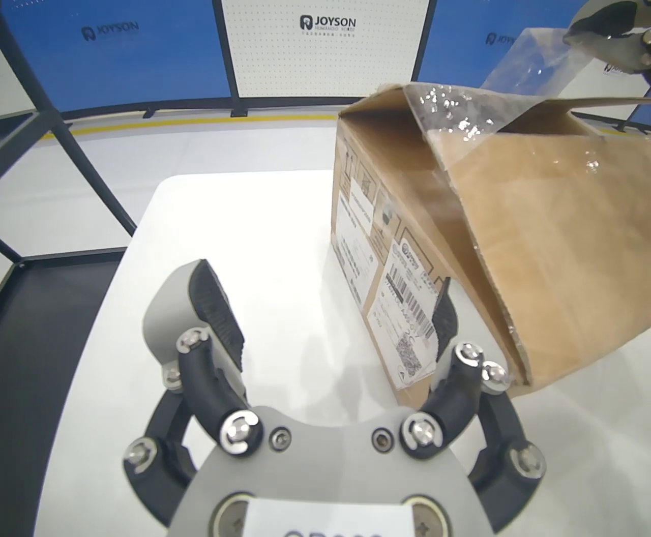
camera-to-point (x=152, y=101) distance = 186.1 cm
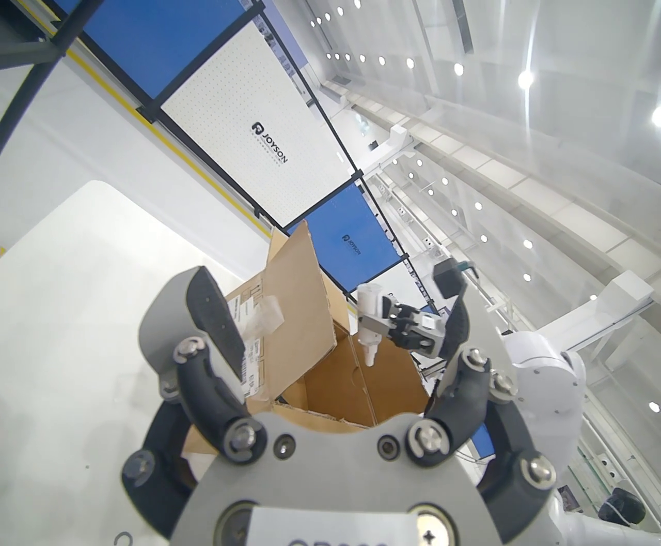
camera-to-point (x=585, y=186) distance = 470.2 cm
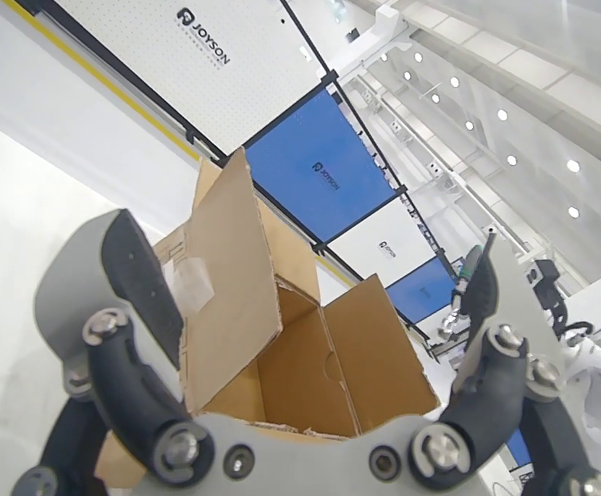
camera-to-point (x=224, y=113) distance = 250.4 cm
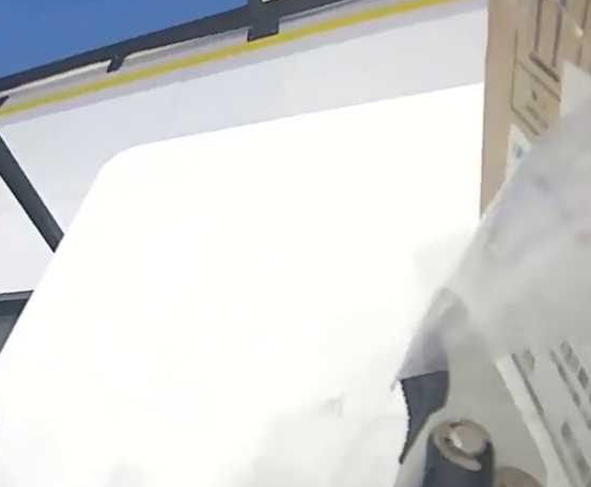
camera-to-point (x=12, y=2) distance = 216.3 cm
